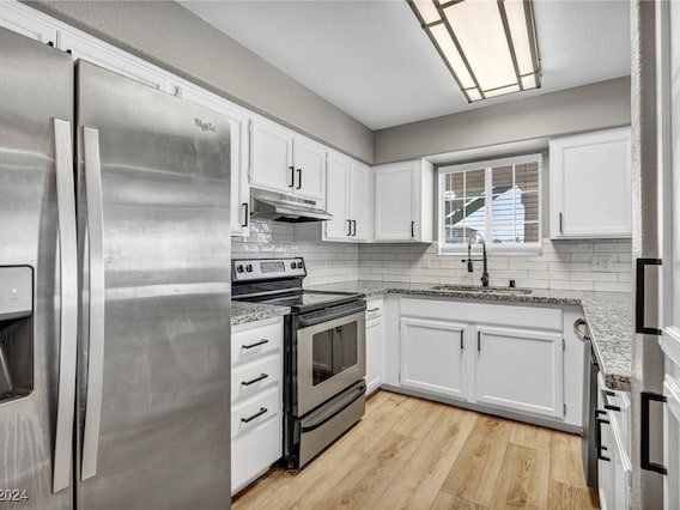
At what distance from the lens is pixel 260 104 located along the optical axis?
236cm

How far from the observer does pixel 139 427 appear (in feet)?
3.87

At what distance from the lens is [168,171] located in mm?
1257

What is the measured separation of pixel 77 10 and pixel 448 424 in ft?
10.1

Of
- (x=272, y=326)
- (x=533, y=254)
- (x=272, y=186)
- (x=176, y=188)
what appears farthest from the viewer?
(x=533, y=254)

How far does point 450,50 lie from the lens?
1949 mm

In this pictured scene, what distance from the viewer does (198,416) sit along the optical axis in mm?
1388

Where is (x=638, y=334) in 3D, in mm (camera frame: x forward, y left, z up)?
(770, -626, -167)

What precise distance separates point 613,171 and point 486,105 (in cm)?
108

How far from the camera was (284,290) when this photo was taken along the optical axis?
2787 mm

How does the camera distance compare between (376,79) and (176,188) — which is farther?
(376,79)

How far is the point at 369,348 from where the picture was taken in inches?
118

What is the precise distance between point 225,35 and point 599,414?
2591 millimetres

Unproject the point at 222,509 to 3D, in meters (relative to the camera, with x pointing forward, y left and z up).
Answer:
(1.50, 0.48, -1.03)

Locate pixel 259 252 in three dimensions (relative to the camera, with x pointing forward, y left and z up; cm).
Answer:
(283, 62, 2)

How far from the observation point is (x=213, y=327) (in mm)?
1446

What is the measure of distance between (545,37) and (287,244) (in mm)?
2237

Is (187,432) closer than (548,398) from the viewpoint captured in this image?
Yes

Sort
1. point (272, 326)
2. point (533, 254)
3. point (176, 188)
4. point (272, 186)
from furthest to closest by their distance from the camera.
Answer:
point (533, 254), point (272, 186), point (272, 326), point (176, 188)

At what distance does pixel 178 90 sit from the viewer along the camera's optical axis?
1.91 meters

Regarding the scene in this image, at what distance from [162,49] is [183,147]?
2.72 feet

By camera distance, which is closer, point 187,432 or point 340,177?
point 187,432

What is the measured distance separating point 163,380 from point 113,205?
593 mm
